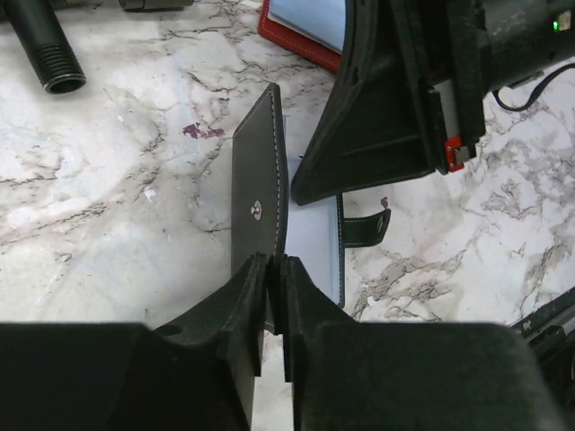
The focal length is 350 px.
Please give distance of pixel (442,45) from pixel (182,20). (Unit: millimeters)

Close to 159 millimeters.

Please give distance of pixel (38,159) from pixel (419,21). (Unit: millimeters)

Close to 188 millimeters.

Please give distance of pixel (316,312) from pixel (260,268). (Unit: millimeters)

Close to 46 millimeters.

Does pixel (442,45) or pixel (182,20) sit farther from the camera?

I think pixel (182,20).

